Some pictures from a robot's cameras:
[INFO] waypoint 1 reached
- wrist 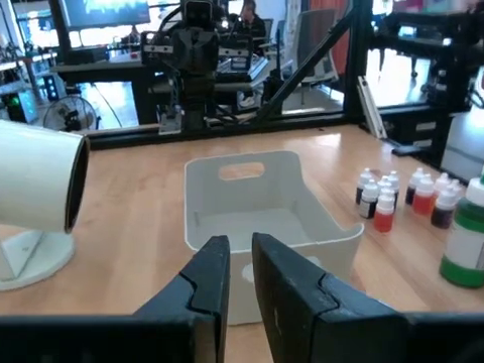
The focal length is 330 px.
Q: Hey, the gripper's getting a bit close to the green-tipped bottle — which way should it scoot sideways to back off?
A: left
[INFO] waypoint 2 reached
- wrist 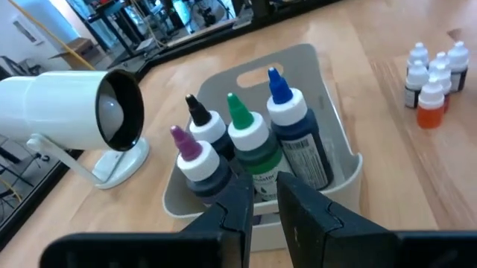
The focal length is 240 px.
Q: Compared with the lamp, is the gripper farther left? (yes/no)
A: No
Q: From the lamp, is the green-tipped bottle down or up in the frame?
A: down
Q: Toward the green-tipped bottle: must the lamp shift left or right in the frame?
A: right
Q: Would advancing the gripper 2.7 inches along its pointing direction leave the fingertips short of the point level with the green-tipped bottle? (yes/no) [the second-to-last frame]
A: Yes
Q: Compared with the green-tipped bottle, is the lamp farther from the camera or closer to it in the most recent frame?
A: farther
